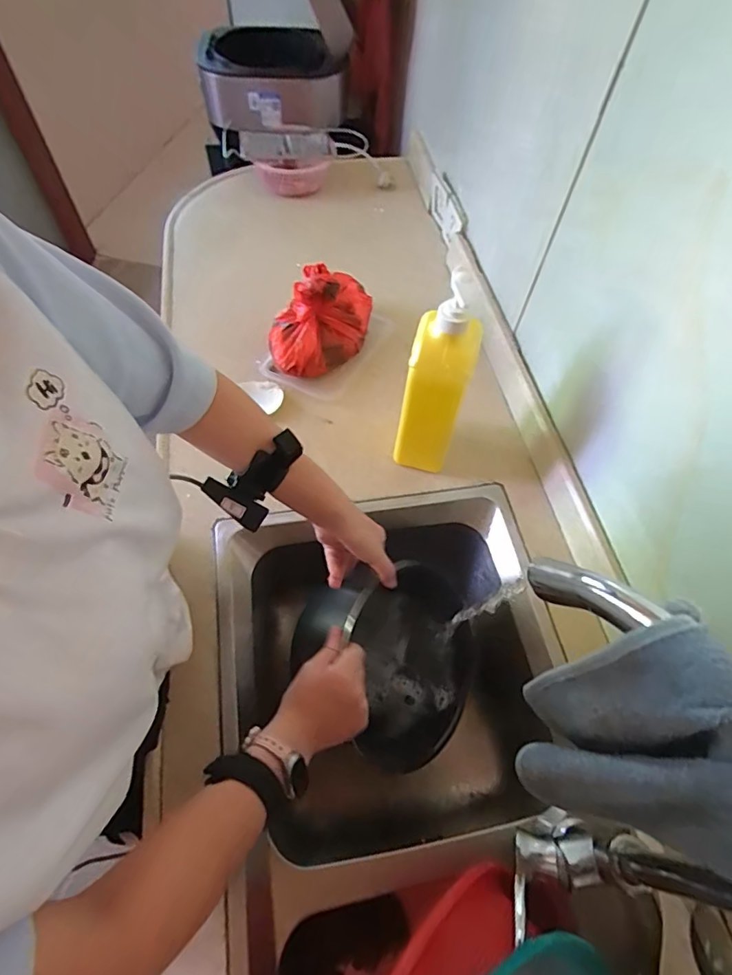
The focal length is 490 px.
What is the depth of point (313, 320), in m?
0.70
